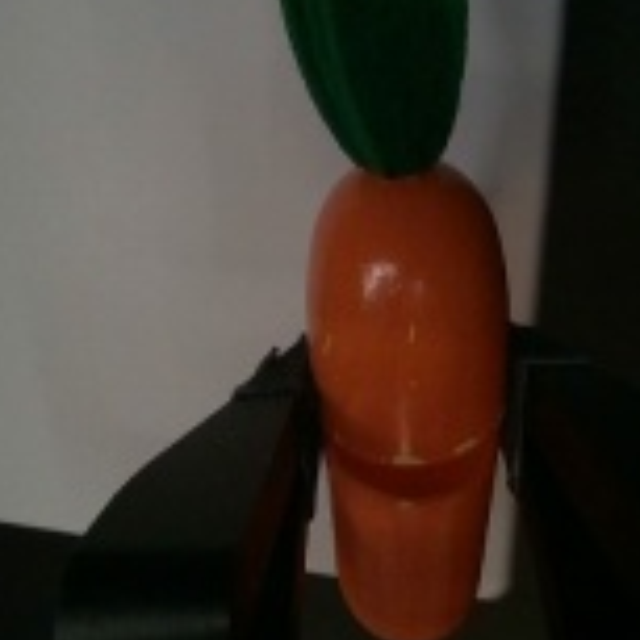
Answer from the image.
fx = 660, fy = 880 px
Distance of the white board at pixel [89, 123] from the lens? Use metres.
Close to 0.185 metres.
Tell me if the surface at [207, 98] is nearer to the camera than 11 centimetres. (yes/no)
no
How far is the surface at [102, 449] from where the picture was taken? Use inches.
The camera is 9.0 inches from the surface at [102, 449].
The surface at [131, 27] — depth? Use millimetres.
It's about 172 millimetres away.
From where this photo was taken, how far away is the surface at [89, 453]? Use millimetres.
I'd say 231 millimetres.
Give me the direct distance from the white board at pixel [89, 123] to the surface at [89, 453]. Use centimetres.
Best guess: 8.9 centimetres.
